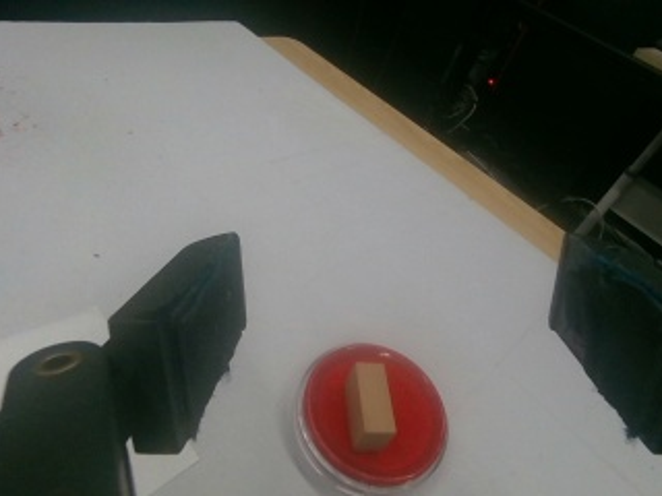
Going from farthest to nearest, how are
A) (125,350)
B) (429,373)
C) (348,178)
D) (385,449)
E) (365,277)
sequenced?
(348,178), (365,277), (429,373), (385,449), (125,350)

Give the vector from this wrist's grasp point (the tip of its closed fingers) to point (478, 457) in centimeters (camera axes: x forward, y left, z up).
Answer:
(12.4, -6.3, -10.6)

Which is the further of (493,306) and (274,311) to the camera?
(493,306)

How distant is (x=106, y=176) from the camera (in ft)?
1.056

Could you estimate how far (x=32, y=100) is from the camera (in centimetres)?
36.2

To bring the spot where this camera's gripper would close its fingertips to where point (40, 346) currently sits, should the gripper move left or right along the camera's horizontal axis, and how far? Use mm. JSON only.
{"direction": "left", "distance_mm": 155}

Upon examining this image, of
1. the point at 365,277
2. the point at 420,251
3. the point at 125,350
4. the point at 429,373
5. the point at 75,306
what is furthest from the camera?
the point at 420,251

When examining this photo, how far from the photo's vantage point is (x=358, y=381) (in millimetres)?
209

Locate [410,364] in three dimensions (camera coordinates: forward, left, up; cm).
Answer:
(25.1, -4.5, -6.6)

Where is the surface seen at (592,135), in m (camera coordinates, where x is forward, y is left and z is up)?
(1.491, -0.909, 0.392)

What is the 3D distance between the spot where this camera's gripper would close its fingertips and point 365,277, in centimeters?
20.2

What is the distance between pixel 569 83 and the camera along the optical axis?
152.1 cm

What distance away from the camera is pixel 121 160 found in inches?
13.31

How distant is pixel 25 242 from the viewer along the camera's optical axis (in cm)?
26.6

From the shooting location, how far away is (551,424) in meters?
0.263

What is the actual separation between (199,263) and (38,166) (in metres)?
0.293

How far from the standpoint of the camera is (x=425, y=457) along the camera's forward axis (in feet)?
0.700

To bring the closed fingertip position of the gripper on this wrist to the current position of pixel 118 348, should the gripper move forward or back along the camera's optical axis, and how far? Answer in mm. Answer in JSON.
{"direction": "back", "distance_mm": 46}

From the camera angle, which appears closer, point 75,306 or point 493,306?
point 75,306

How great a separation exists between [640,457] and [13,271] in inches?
14.86

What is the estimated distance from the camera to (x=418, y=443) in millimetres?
219

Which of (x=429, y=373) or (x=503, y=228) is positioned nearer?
(x=429, y=373)

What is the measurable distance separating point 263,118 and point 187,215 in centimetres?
16.1

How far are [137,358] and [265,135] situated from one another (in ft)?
1.215

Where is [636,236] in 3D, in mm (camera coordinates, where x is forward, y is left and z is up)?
(1475, -1056, 40)

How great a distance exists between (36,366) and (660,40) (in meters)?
1.482

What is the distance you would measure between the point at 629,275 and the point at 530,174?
72.35 inches
